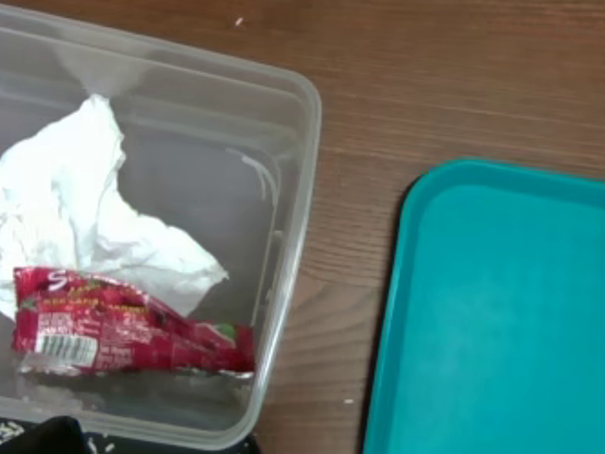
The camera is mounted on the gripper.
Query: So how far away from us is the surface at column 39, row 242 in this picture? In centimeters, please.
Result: 35.3 centimeters
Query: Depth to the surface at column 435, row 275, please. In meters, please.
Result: 0.378 meters
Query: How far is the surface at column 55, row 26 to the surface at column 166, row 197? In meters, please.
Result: 0.118 meters
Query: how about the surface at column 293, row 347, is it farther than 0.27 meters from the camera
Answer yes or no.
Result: Yes
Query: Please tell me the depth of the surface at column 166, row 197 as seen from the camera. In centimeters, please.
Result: 38.6 centimeters
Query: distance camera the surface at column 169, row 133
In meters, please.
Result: 0.393 meters
